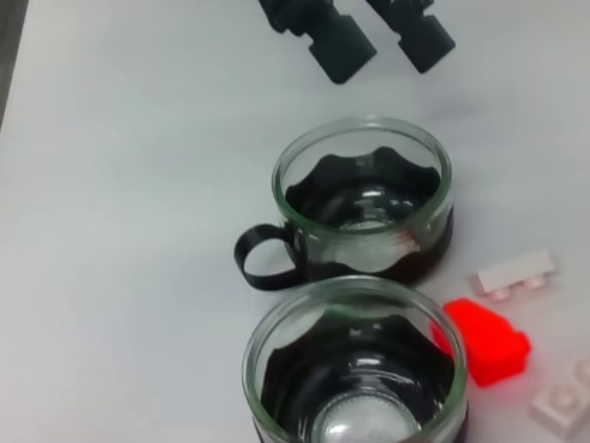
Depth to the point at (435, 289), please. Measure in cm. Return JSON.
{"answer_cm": 37.1}

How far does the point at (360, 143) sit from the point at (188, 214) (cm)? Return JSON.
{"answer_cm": 9.7}

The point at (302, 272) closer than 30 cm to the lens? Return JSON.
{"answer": false}

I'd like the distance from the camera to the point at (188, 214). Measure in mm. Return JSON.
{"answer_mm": 428}

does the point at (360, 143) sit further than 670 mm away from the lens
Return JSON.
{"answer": false}

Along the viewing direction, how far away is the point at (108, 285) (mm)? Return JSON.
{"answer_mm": 402}

